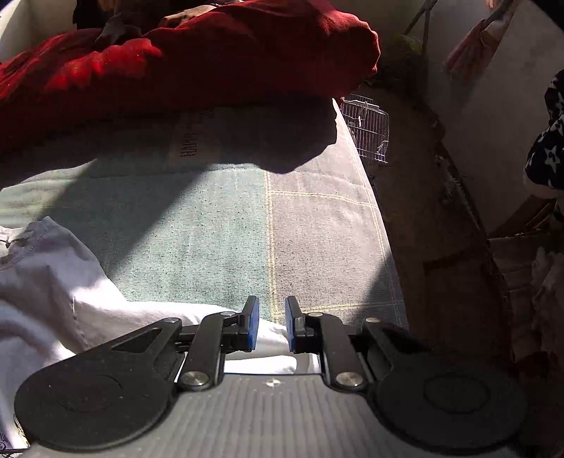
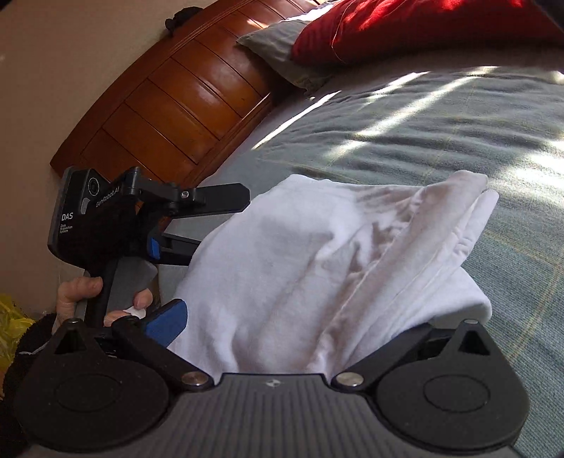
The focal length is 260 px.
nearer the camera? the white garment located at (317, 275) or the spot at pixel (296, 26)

the white garment located at (317, 275)

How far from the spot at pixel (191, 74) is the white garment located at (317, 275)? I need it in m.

approximately 0.953m

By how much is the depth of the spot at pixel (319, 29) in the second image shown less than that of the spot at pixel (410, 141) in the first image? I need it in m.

0.589m

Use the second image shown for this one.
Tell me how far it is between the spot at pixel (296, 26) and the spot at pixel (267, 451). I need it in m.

approximately 1.127m

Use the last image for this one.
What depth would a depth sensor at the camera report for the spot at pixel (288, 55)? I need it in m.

approximately 0.763m

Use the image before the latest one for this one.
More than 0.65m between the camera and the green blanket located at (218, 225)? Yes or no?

no

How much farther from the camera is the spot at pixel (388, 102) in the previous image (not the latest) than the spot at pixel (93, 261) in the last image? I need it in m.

1.219m

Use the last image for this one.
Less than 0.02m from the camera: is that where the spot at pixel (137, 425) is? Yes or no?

no

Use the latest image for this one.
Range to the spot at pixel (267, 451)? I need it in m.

approximately 0.036m

